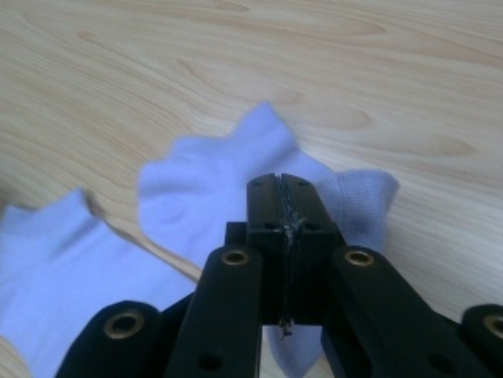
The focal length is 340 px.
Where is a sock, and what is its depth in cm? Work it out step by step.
Position in the image: (57, 268)
Edge pixels: (18, 350), (112, 234)
Apparent span = √((112 − 18)² + (350 − 234)²) = 149 px
Real span ≈ 8.0 cm
Depth = focal length × real span / apparent span = 340 × 8.0 / 149 = 18.3 cm
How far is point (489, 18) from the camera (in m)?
0.191
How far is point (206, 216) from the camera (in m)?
0.186
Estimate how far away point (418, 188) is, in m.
0.164
